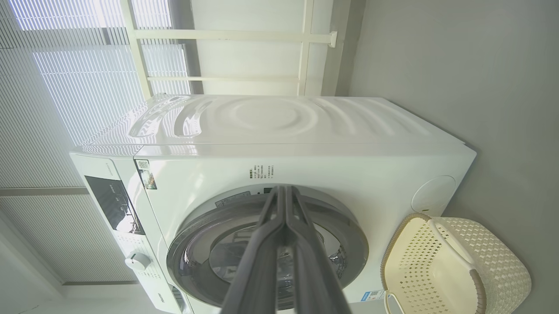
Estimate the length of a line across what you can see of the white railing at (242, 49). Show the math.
Real size ≈ 92.6 cm
Endpoints: (131, 49), (308, 49)
Size in the image = 308 - 131 = 177 px
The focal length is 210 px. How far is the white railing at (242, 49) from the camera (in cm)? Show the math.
Depth = focal length * real size / size in the image = 210 * 92.6 / 177 = 109.9 cm
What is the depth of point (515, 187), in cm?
38.9
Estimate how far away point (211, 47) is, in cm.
118.0
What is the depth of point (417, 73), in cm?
64.6
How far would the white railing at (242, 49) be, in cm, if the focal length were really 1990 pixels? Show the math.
Depth = focal length * real size / size in the image = 1990 * 92.6 / 177 = 1041.1 cm
